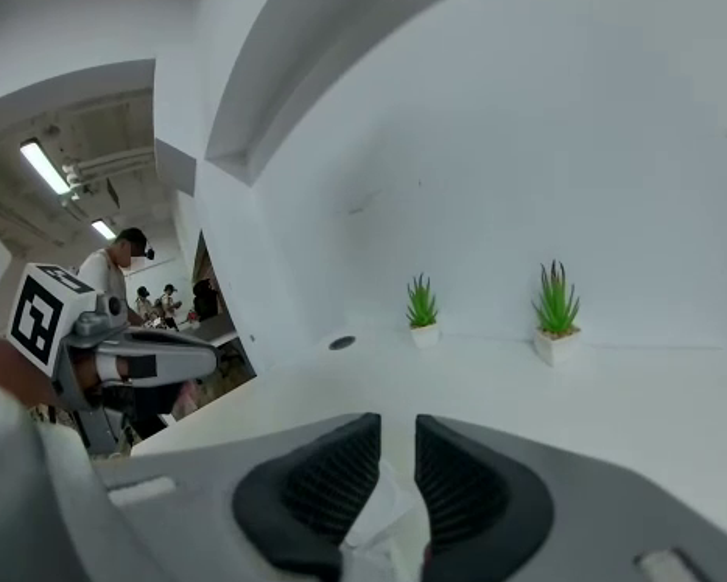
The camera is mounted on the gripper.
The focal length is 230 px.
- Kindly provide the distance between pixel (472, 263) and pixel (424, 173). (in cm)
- approx 17.0 cm
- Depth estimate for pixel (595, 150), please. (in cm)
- Looks like 17.3 cm.
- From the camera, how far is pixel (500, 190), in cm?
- I'd estimate 28.0 cm.
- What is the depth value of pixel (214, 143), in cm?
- I'd say 72.6 cm.
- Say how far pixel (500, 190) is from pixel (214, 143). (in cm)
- Somewhere around 95.1 cm.
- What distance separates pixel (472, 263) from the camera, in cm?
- Approximately 34.9 cm.
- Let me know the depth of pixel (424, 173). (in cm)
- The depth is 35.9 cm.
